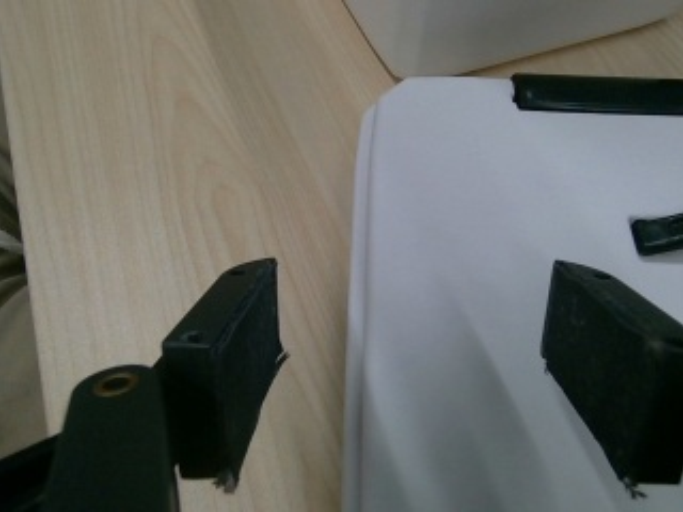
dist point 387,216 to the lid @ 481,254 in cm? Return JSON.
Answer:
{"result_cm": 3.1}
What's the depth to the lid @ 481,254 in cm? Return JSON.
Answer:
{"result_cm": 13.7}
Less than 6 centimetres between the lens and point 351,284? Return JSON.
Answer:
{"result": false}
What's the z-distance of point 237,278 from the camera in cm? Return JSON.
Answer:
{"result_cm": 9.2}
